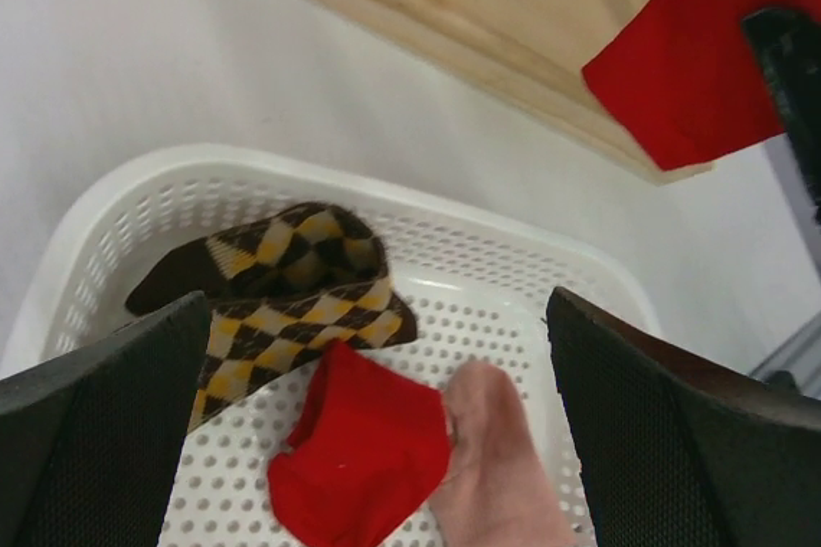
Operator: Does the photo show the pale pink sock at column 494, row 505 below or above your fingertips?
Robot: In the photo, the pale pink sock at column 494, row 505 is below the fingertips.
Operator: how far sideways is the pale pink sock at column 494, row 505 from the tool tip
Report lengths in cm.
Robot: I'd say 7.1 centimeters to the right.
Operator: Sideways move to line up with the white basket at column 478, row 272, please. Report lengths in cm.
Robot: About 6.9 centimeters to the right, I think.
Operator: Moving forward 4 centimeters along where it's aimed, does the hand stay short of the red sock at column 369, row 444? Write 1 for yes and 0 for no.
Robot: 0
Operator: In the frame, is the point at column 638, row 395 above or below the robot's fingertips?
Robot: In the frame, the point at column 638, row 395 is below the robot's fingertips.
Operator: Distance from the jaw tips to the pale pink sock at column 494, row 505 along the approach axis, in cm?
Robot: Approx. 0.8 centimeters.
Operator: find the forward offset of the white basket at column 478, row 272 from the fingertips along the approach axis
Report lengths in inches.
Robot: Approx. 5.5 inches.
